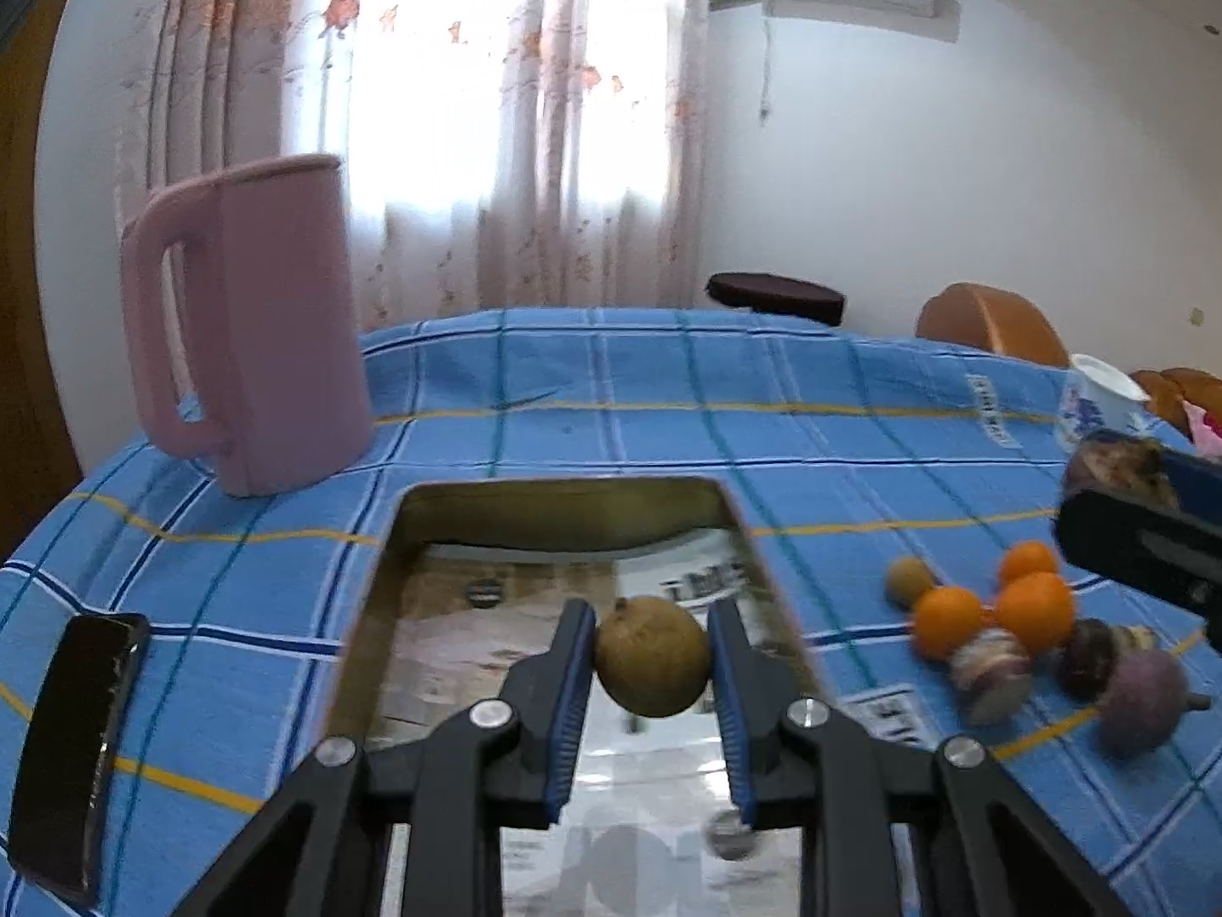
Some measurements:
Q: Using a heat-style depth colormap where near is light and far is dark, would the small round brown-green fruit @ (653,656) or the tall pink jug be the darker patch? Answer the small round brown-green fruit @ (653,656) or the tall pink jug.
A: the tall pink jug
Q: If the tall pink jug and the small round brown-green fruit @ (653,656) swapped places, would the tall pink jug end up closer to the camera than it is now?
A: yes
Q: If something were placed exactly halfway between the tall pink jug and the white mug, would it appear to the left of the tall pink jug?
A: no
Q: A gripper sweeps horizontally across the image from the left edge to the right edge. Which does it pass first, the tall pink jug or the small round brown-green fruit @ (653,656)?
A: the tall pink jug
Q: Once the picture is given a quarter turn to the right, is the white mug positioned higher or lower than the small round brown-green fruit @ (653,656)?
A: lower
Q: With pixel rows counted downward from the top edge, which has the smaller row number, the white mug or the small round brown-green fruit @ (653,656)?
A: the white mug
